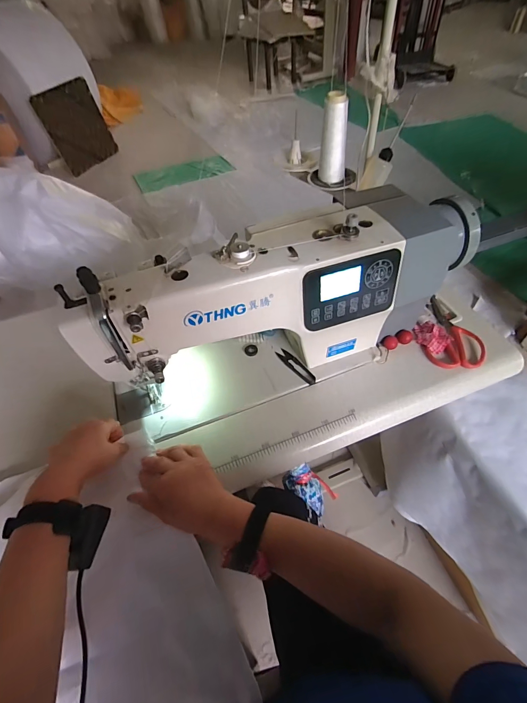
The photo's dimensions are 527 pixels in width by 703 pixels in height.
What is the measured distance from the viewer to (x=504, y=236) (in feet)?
4.659

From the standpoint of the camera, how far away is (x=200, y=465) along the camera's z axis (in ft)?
1.521

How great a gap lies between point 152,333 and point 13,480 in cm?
31.9

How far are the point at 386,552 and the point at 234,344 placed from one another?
88.4 centimetres

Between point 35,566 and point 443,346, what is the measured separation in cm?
65.8

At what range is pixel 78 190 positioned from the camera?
1.662m

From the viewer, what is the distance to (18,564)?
1.046ft

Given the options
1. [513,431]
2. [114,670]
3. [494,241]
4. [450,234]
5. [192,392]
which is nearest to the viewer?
[114,670]

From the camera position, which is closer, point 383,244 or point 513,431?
point 383,244

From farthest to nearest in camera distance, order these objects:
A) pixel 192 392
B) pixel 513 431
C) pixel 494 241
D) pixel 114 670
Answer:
1. pixel 494 241
2. pixel 513 431
3. pixel 192 392
4. pixel 114 670

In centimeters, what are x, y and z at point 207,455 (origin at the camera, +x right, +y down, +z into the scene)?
(-8.6, 16.1, 51.9)

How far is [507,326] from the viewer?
1.617m

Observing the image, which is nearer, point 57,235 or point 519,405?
point 519,405

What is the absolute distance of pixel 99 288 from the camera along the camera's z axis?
43.2cm

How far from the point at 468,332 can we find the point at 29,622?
2.416 feet

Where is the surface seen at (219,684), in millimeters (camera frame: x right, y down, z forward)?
(-52, 392, 382)

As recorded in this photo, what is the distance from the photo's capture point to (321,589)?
0.371 metres

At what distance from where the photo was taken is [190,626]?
426 millimetres

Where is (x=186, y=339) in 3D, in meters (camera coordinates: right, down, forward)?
(-0.106, -0.016, 0.473)

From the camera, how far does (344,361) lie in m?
0.621

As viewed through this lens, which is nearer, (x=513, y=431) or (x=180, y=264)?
(x=180, y=264)

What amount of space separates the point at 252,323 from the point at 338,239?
6.46 inches

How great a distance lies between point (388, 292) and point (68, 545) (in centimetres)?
52.7
